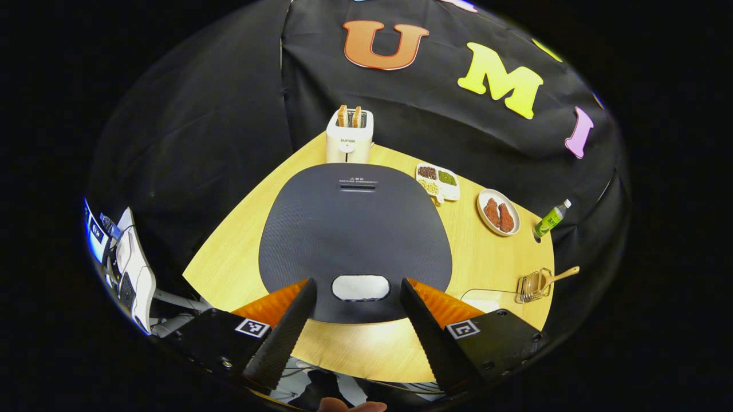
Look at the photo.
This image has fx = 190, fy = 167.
Input: Range to point (316,169)?
Output: 24.4cm
Input: Range to point (357,182)?
Output: 23.7cm
Input: Range to point (359,134)?
Output: 39.1cm
Input: Range to point (375,187)?
Output: 23.4cm
Input: Range to point (338,257)?
Output: 17.1cm
Input: Range to point (424,294)?
Output: 11.7cm
